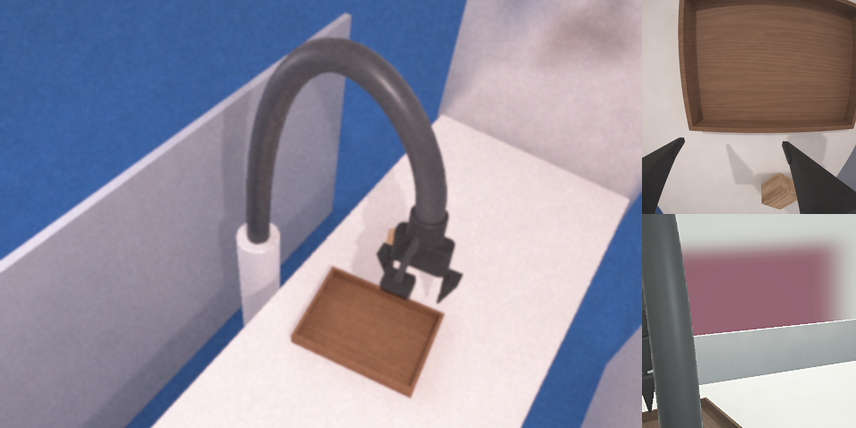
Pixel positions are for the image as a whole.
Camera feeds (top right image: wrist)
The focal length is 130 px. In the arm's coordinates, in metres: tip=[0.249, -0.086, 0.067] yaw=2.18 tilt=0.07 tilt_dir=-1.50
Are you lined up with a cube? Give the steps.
Cube: at (778, 191)
Where the gripper would land: (739, 113)
Error right in the picture: about 0.066 m
Error up in the picture: about -0.115 m
Picture right, in the arm's axes = (cos(yaw), sin(yaw)) = (cos(2.18), sin(2.18)) = (-0.572, 0.820)
Picture up, in the arm's axes = (-sin(yaw), cos(yaw)) = (-0.820, -0.572)
Move = error right * picture right + error up * picture up = 0.066 * (-0.572, 0.820) + (-0.115) * (-0.820, -0.572) = (0.057, 0.120) m
New position = tip + move = (0.249, -0.086) + (0.057, 0.120) = (0.306, 0.034) m
Distance to move = sqrt(0.057^2 + 0.120^2) = 0.133 m
Lined up (within 0.02 m)? 0.133 >= 0.02, so no
